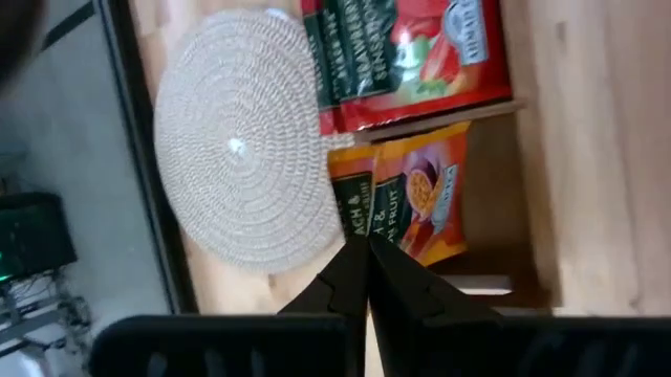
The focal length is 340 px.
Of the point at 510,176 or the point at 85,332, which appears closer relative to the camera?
the point at 510,176

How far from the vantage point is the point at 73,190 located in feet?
6.59

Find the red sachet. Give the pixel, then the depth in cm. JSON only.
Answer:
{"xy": [408, 47], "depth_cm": 13.5}

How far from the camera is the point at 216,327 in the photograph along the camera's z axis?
35 mm

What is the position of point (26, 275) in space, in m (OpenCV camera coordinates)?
(-1.808, 0.490, 1.959)

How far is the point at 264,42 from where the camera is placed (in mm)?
225

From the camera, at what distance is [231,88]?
24.7 centimetres

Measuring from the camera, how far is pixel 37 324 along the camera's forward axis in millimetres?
2220

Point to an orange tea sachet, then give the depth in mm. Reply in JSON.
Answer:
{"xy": [417, 204], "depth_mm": 149}

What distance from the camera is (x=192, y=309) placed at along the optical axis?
31.6 centimetres

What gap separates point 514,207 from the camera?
178 millimetres

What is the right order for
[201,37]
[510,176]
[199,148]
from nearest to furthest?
[510,176], [201,37], [199,148]

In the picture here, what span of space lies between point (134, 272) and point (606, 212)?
2.15 meters

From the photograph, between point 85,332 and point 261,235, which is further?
point 85,332

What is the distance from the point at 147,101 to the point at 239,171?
12.4 cm

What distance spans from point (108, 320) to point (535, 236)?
256.2 cm

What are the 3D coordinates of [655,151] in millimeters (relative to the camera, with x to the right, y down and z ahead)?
(140, -18, 148)

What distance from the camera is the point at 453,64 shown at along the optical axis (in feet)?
0.45

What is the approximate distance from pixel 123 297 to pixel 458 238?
2.29 m
